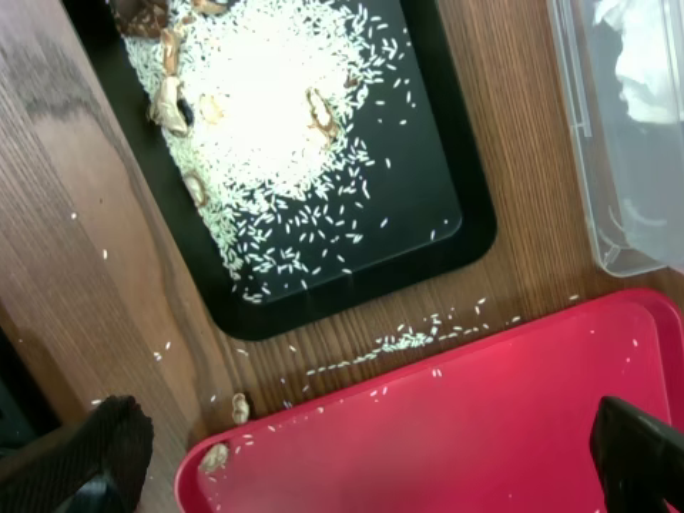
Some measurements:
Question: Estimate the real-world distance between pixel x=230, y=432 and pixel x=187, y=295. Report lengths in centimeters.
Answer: 11.0 cm

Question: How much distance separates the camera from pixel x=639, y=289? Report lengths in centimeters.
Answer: 33.9 cm

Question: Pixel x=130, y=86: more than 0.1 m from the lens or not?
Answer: Yep

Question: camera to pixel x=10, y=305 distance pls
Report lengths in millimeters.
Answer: 325 mm

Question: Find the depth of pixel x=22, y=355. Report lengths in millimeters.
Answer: 334 mm

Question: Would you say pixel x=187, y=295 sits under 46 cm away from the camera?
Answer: Yep

